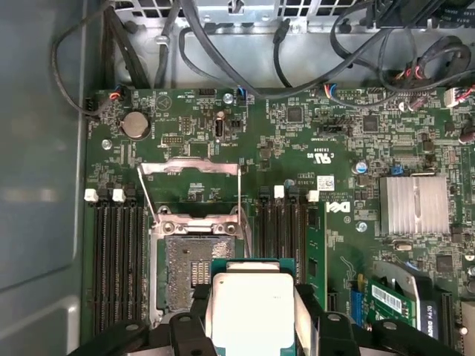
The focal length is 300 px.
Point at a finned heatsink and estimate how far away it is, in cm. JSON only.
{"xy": [413, 204], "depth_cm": 21.0}
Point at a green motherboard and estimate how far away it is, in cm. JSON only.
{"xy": [319, 141], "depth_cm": 22.6}
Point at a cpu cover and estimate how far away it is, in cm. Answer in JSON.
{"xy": [190, 163], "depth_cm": 22.6}
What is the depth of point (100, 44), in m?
0.246
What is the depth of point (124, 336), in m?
0.098
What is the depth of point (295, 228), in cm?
21.7
